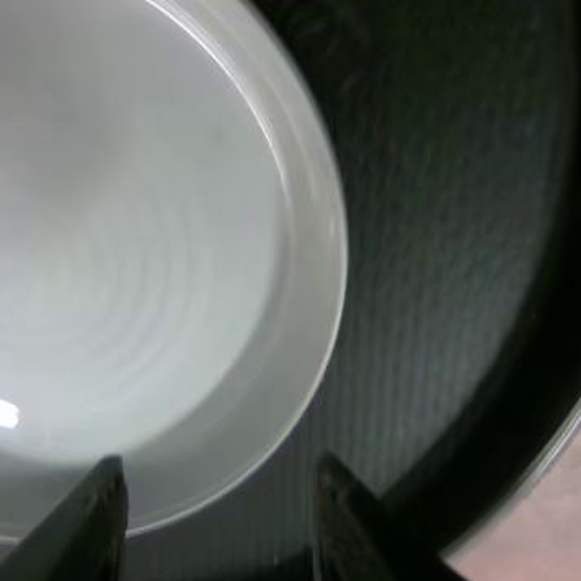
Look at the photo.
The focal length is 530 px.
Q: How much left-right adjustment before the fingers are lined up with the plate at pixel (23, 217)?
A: 0.059m left.
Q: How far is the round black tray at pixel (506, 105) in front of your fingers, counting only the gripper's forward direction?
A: 0.080m.
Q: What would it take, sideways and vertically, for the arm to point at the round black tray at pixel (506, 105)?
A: 0.077m right, 0.056m up.
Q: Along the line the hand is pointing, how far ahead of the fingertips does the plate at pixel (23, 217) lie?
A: 0.080m.
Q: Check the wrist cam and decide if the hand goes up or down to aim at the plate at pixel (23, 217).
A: Up.
